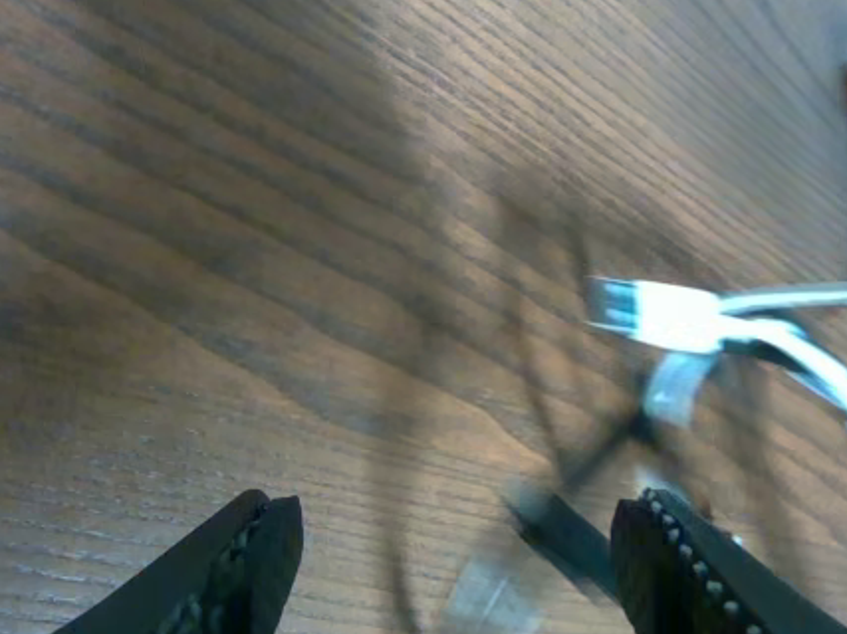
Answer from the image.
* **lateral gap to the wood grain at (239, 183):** left by 54 mm
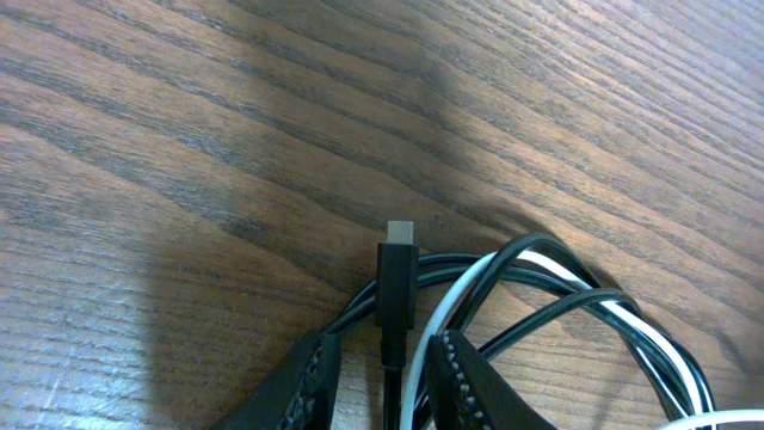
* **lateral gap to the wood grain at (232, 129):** left by 41 mm
